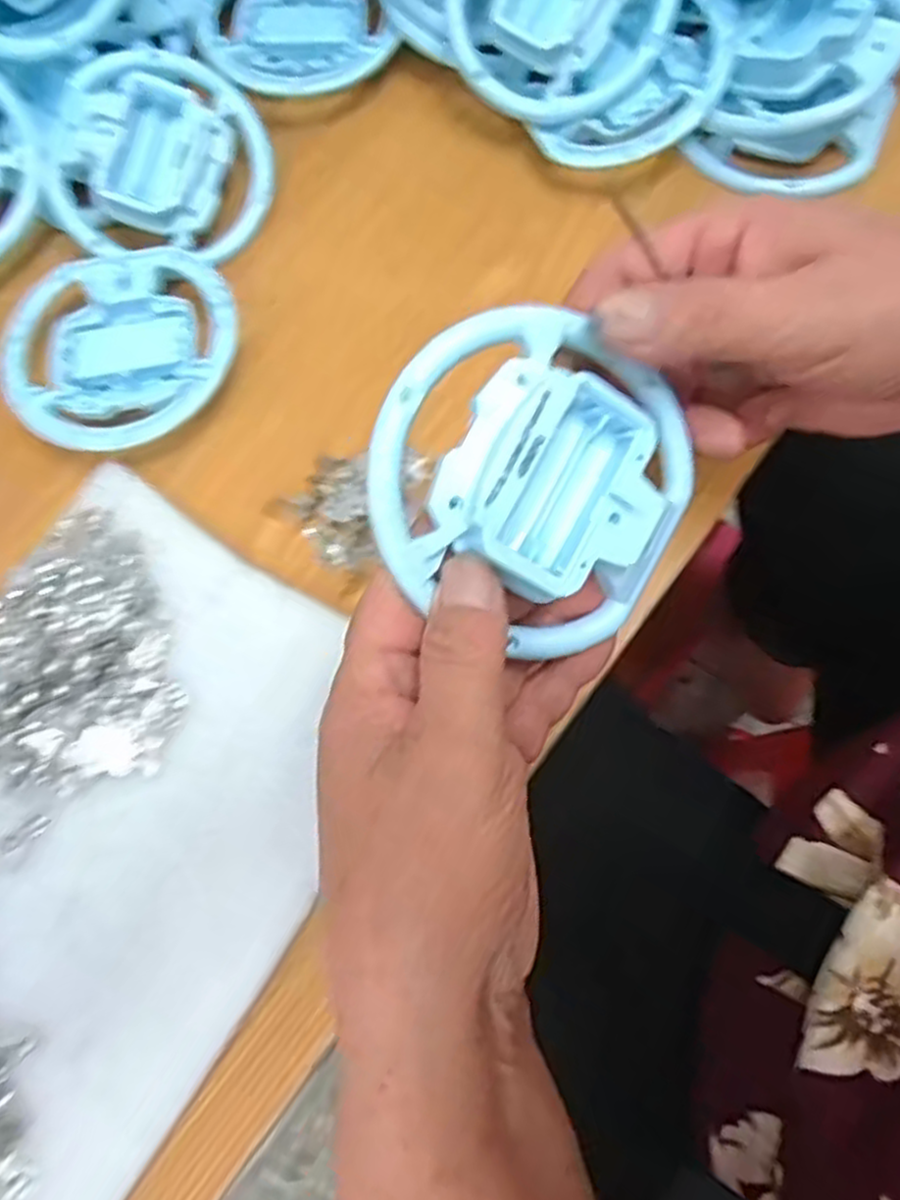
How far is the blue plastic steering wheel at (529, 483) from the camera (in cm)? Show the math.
Endpoints: (529, 305), (529, 661)
Real size ≈ 10.6 cm
Size in the image = 661 - 305 = 356 px
Focal length ≈ 770 px
Depth = focal length * real size / size in the image = 770 * 10.6 / 356 = 22.9 cm
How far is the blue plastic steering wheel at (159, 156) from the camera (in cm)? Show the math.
Endpoints: (45, 159), (274, 161)
Real size ≈ 10.6 cm
Size in the image = sqrt((274 - 45)^2 + (161 - 159)^2) = 229 px
Depth = focal length * real size / size in the image = 770 * 10.6 / 229 = 35.6 cm
